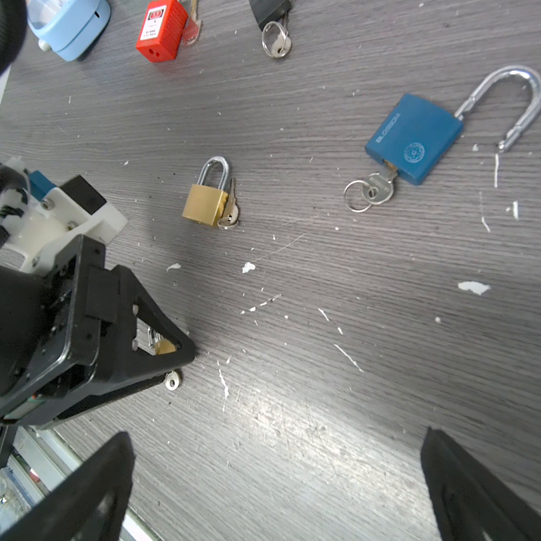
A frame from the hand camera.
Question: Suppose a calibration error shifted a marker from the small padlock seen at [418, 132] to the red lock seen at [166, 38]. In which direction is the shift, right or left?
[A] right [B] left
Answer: B

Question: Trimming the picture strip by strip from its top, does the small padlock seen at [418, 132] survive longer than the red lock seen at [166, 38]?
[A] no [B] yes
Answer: B

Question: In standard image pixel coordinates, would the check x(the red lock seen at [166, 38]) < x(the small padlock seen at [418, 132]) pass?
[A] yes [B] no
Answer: A

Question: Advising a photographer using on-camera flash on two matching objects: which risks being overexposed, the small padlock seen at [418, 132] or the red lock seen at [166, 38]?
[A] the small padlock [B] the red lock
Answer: A

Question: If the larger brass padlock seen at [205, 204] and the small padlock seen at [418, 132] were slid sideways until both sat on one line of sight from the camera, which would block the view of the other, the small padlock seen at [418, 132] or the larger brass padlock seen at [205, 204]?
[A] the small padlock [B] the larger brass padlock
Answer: A

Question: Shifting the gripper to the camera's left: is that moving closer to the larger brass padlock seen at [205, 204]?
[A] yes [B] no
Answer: A

